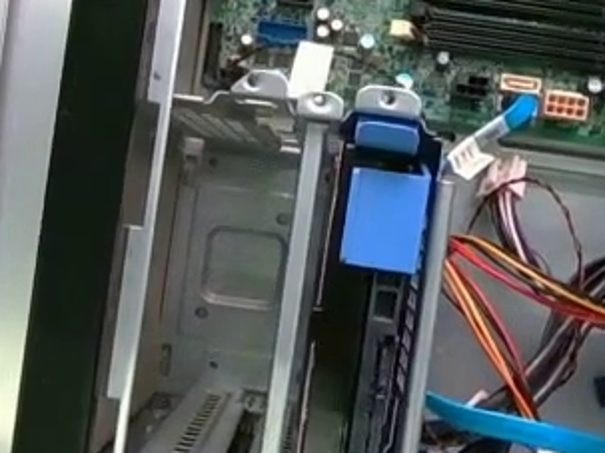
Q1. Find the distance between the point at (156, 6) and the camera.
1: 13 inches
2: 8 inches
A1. 2

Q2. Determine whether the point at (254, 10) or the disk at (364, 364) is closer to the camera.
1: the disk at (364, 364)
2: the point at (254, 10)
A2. 1

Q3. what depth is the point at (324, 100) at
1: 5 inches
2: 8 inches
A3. 2

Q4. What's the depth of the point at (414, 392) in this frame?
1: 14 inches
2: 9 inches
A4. 2

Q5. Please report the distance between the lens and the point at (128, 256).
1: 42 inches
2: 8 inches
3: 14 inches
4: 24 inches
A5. 2

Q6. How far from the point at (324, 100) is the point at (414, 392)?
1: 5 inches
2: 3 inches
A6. 2

